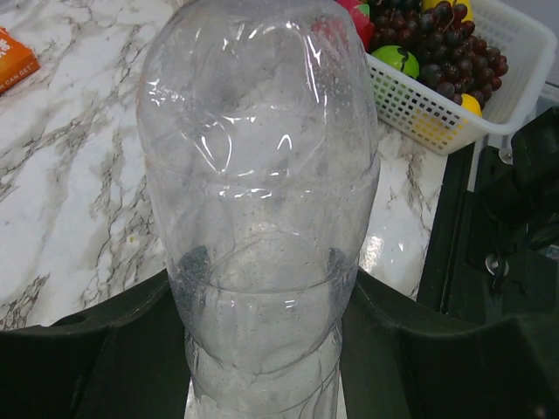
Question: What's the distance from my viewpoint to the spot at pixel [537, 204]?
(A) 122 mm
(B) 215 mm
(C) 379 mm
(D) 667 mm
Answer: C

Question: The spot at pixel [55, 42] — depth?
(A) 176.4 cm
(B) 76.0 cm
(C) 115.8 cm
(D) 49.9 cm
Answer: D

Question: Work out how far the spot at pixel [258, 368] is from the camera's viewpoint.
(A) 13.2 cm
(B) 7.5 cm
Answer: B

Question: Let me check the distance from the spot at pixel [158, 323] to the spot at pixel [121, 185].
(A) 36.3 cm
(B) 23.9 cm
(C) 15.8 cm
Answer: A

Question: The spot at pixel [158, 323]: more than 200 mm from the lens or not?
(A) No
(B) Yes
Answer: A

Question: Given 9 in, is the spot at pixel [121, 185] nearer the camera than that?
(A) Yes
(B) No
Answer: B

